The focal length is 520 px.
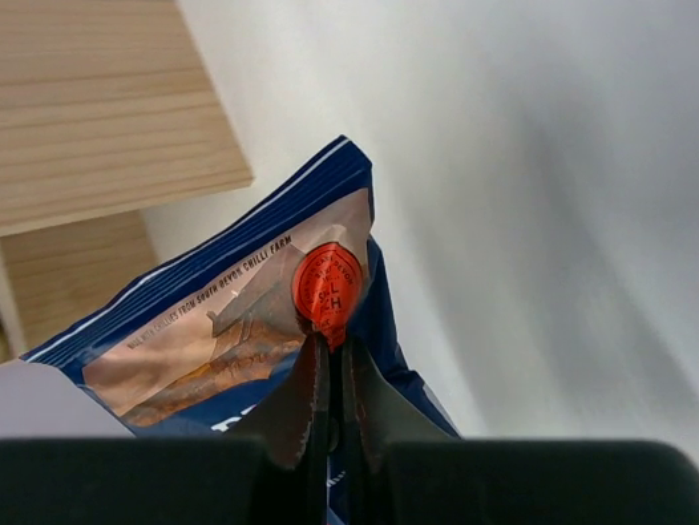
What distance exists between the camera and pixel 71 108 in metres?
0.40

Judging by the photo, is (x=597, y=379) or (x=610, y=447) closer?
(x=610, y=447)

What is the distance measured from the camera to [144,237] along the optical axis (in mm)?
786

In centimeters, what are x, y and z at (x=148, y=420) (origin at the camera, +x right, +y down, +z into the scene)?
(-6.7, 5.3, 17.1)

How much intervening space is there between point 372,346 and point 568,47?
0.489 ft

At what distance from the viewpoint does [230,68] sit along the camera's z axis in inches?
17.36

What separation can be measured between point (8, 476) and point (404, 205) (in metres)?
0.29

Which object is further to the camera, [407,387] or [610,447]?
[407,387]

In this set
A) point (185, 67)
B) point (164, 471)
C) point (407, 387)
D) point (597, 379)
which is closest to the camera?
point (164, 471)

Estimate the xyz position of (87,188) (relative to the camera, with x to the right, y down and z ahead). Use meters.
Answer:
(-0.197, -0.056, 0.387)

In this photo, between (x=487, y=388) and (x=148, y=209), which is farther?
(x=148, y=209)

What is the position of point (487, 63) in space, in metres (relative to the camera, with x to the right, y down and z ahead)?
(0.063, -0.091, 0.240)

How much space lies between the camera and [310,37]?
343 millimetres

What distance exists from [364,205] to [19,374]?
33.03 inches

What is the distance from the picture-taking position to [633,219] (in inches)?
8.05

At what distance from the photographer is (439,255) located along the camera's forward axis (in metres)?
0.30

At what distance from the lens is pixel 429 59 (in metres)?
0.27

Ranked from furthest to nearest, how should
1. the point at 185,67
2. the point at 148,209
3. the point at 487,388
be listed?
the point at 148,209, the point at 185,67, the point at 487,388

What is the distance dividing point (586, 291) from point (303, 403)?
178mm

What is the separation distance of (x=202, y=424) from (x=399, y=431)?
110 mm

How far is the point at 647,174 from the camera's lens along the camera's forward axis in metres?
0.20

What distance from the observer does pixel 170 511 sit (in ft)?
0.10

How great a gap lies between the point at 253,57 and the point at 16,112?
0.18m
